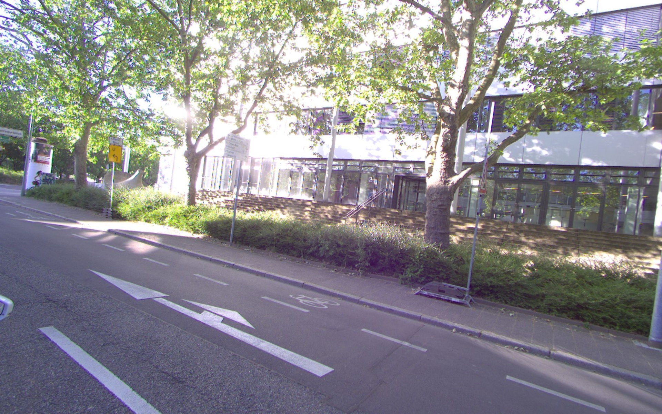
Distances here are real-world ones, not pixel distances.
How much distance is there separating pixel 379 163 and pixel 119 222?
614 inches

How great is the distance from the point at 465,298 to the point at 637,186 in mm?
14948

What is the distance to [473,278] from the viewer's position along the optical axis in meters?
7.55

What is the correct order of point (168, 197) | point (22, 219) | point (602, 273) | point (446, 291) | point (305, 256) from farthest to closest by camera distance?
1. point (168, 197)
2. point (22, 219)
3. point (305, 256)
4. point (602, 273)
5. point (446, 291)

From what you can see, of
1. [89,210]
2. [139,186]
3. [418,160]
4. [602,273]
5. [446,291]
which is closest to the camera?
[446,291]

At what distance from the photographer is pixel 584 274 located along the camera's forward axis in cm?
750

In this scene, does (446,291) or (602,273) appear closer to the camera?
(446,291)

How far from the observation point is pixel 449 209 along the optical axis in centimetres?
864

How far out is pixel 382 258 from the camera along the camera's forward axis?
8838mm

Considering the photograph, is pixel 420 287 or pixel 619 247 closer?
pixel 420 287

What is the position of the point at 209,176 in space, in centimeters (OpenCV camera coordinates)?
(-1209, -373, 3349)

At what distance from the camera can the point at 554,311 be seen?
687 centimetres

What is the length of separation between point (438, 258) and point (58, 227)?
12179 millimetres

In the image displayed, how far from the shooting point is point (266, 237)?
35.4 ft

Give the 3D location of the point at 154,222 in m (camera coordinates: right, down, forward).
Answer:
(-7.32, 0.22, 13.99)

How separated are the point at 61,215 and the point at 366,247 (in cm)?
1371

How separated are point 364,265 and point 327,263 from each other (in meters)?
1.22

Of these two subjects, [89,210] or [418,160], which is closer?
[89,210]

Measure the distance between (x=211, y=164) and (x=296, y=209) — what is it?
1765 centimetres

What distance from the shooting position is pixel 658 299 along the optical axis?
6062 millimetres

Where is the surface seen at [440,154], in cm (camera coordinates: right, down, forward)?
(275, -152, 867)

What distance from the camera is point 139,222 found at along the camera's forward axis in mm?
14571

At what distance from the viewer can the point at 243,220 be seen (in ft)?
39.7
